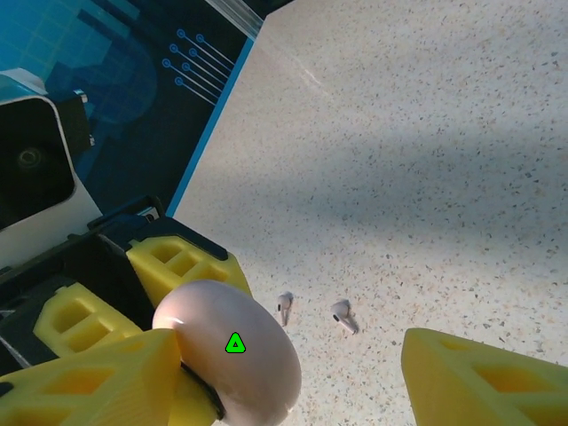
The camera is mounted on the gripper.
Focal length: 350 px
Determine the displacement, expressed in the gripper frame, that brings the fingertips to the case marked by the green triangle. Left 1.4 centimeters / up 0.6 centimeters / back 0.4 centimeters
